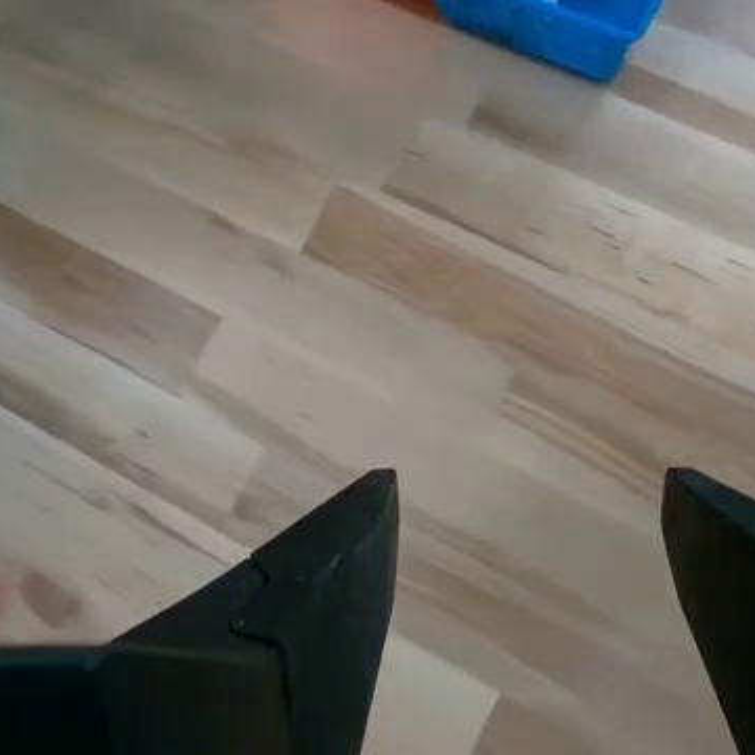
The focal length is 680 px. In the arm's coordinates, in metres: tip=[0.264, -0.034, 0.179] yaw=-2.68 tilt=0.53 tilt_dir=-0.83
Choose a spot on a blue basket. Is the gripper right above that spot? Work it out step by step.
Blue basket: at (577, 32)
Going straight down, the gripper lands at: (570, 486)
Error right in the image ≈ 0.007 m
Error up in the image ≈ 0.184 m
Image right, in the arm's axes = (cos(yaw), sin(yaw)) = (cos(-2.68), sin(-2.68)) = (-0.895, -0.445)
Image up, in the arm's axes = (-sin(yaw), cos(yaw)) = (0.445, -0.895)
Move = error right × image right + error up × image up = 0.007 × (-0.895, -0.445) + 0.184 × (0.445, -0.895) = (0.076, -0.168) m
Goal = tip + move = (0.264, -0.034) + (0.076, -0.168) = (0.340, -0.202) m
Distance to move = √(0.076² + (-0.168)²) = 0.184 m
Lined up (within 0.02 m)? 0.184 ≥ 0.02, so no
